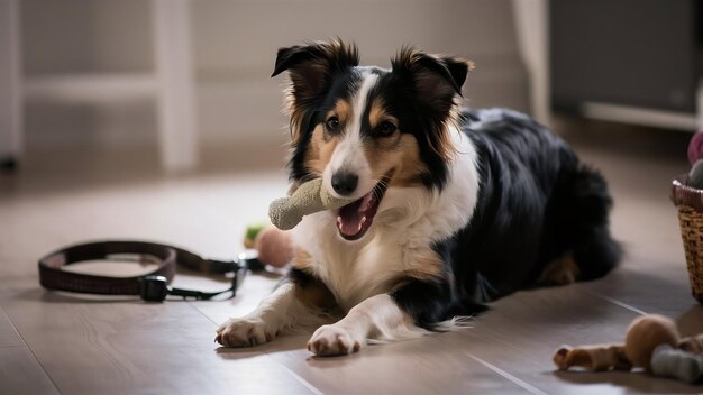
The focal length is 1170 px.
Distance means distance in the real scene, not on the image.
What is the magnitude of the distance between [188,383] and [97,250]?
3.91 ft

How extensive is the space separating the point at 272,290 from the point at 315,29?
2920 mm

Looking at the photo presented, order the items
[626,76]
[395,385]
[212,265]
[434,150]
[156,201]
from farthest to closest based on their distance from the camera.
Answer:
[626,76] → [156,201] → [212,265] → [434,150] → [395,385]

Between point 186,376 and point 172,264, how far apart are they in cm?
89

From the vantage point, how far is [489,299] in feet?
9.90

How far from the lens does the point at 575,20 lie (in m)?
5.46

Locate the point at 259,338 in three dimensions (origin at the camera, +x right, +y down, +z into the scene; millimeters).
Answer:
(-205, 316, 2611)

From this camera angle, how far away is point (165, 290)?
3.00 meters

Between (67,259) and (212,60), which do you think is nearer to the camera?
(67,259)

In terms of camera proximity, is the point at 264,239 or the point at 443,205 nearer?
the point at 443,205

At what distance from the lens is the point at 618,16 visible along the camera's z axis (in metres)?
5.21

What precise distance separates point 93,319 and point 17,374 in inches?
17.3

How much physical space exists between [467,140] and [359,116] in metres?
0.41

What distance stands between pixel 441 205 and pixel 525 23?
11.6 ft

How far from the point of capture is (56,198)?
4.28 meters

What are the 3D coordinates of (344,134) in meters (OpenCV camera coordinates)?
(-0.02, -0.14, 2.66)

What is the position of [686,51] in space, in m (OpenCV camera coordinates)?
(1.40, -0.61, 4.88)

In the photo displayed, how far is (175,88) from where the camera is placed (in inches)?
190

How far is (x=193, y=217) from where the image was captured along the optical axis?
4027 millimetres

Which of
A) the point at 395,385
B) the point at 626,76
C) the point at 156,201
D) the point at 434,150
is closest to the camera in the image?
the point at 395,385

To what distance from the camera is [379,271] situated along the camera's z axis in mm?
2807

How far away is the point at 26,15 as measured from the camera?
5262mm

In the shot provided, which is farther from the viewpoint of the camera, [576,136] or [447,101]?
[576,136]
